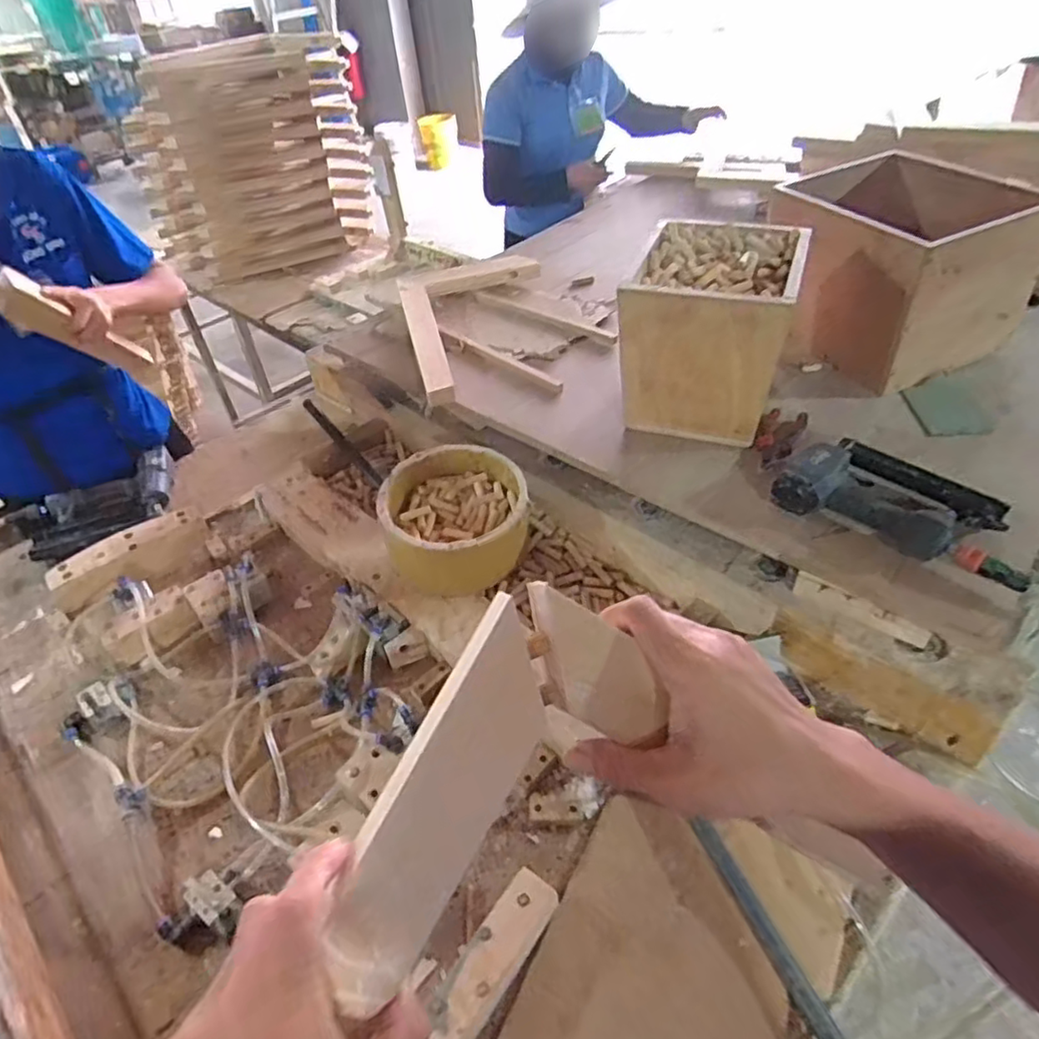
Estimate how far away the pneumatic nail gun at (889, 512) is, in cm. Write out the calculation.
Opposite edges: (771, 481), (1030, 578)
True span: about 35.3 cm
Apparent span = sqrt((1030 - 771)^2 + (578 - 481)^2) = 277 px
Focal length: about 660 px
Distance = focal length * true span / apparent span = 660 * 35.3 / 277 = 84.1 cm
